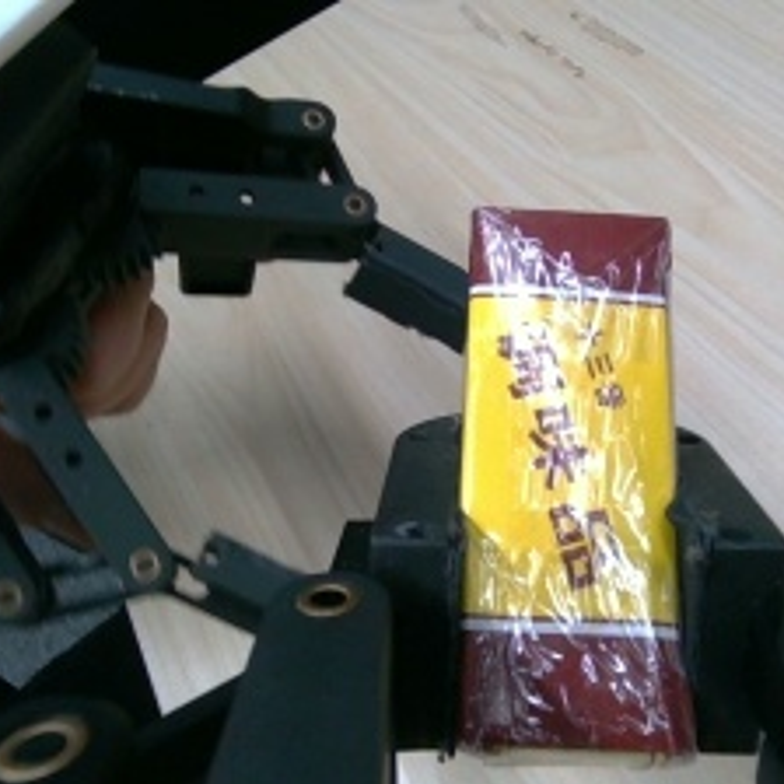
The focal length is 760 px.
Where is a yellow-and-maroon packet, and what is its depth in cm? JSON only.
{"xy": [568, 670], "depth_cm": 7.8}
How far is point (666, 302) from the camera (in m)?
0.092
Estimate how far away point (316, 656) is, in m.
0.062
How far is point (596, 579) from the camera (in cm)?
8.1
